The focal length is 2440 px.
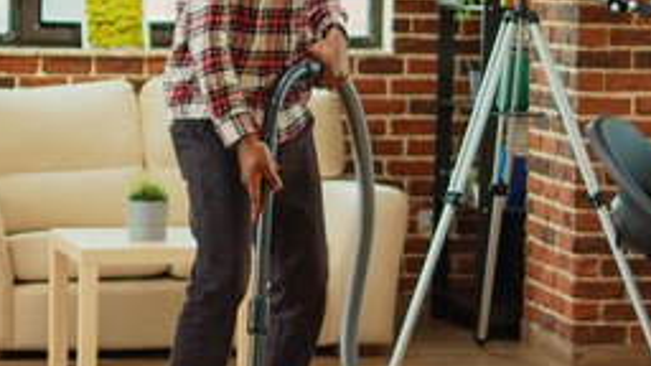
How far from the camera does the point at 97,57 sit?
901 centimetres

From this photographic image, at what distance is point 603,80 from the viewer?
26.4ft

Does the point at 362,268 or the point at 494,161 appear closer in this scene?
the point at 362,268

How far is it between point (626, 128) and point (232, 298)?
2.03 metres

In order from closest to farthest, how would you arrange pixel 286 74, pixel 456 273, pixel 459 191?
pixel 286 74, pixel 459 191, pixel 456 273

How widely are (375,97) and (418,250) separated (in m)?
0.61

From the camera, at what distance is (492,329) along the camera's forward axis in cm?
872

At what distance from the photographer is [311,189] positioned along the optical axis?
5.72 meters

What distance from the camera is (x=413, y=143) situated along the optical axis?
30.6 feet

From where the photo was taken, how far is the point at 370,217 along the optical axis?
5725mm

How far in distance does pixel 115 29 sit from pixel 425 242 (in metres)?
1.45

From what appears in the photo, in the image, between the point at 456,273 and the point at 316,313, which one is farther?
the point at 456,273

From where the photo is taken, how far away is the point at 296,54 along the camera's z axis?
558 centimetres

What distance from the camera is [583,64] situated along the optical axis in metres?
8.02

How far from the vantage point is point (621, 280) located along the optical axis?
813cm

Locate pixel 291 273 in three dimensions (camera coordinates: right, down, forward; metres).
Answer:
(-0.08, 0.21, 5.81)

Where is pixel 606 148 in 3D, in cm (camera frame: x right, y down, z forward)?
(80, -10, 701)

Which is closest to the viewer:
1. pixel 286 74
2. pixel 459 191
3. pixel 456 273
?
pixel 286 74

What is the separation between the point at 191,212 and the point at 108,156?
307 cm

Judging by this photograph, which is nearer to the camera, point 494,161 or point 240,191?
point 240,191

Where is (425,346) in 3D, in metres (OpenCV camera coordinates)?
(0.35, 0.57, 8.50)

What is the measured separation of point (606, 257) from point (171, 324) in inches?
57.1

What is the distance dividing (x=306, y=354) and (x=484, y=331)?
2600 millimetres
